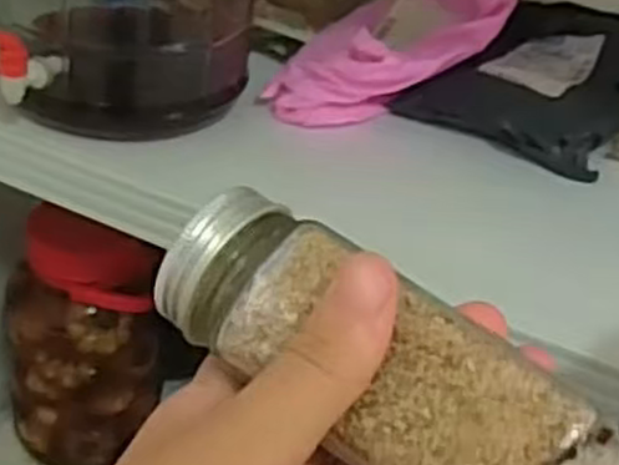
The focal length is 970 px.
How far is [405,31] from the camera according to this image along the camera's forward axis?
0.93m

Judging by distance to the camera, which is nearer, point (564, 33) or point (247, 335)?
point (247, 335)

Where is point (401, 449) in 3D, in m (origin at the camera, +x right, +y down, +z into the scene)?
(0.020, 0.047, 0.214)

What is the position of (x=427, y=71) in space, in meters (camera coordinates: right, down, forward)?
(0.100, -0.136, 0.826)

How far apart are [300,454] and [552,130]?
663mm

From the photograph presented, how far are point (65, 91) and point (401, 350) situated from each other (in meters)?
0.59

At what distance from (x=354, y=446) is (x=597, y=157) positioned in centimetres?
68.1

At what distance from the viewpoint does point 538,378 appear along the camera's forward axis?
0.21 meters

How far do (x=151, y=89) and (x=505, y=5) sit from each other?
36.4 centimetres

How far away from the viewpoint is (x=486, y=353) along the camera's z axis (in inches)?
8.58

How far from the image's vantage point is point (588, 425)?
0.21 metres

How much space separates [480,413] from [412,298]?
30 millimetres

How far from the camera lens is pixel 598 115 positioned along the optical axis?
84.7cm

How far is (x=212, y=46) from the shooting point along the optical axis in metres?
0.76

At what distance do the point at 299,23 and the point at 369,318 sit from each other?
0.76 meters

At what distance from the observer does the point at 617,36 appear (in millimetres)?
917

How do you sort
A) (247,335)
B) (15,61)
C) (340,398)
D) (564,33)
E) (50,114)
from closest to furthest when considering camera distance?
(340,398) < (247,335) < (15,61) < (50,114) < (564,33)

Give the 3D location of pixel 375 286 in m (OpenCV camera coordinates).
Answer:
(0.014, 0.012, 0.211)

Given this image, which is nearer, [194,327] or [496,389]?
[496,389]

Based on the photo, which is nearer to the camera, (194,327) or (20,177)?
(194,327)

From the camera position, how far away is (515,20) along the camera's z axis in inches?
36.27

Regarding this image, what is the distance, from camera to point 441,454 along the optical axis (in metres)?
0.21

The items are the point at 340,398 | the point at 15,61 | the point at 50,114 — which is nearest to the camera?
the point at 340,398
